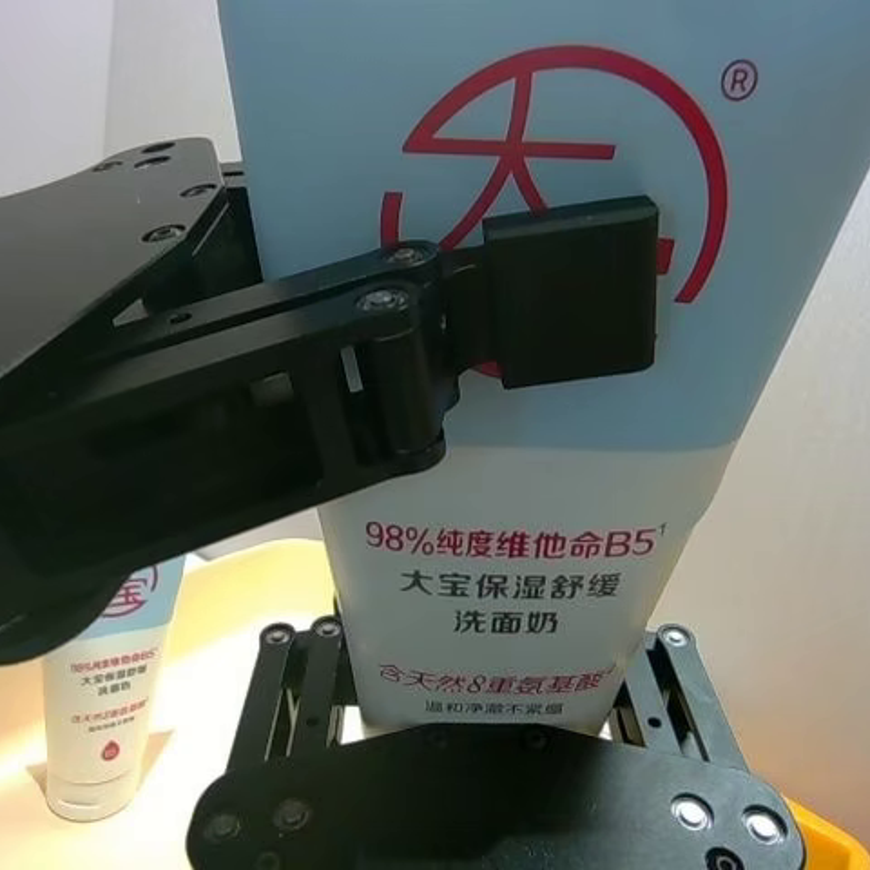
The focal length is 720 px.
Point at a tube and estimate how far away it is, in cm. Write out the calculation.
Location: (100, 678)
Opposite edges: (45, 672), (153, 695)
Apparent size = sqrt((153 - 45)^2 + (695 - 672)^2) = 110 px
True size ≈ 5.4 cm
Depth = focal length * true size / apparent size = 720 * 5.4 / 110 = 35.3 cm
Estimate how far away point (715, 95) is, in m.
0.07
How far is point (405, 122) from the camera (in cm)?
7.1
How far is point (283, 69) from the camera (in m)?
0.07
